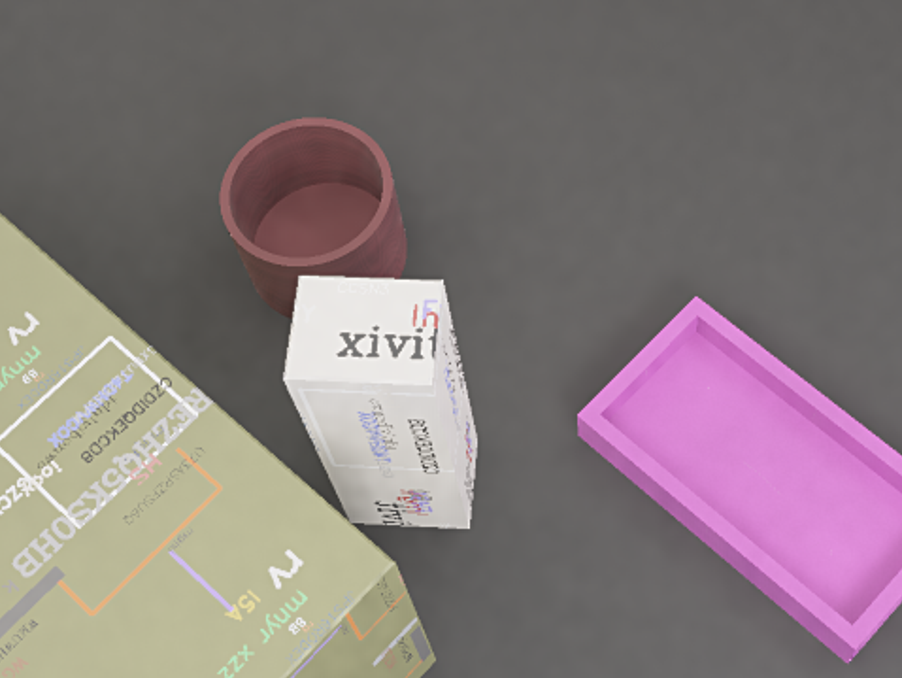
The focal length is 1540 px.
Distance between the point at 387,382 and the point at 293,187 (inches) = 6.3 inches
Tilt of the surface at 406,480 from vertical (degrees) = 0°
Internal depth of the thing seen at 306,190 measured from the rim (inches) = 1.3 inches
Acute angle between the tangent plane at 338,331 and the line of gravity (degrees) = 90°
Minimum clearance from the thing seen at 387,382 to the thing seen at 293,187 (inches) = 1.6 inches
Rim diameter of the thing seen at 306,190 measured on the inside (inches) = 1.9 inches
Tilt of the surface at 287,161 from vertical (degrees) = 0°
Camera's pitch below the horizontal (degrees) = 63°
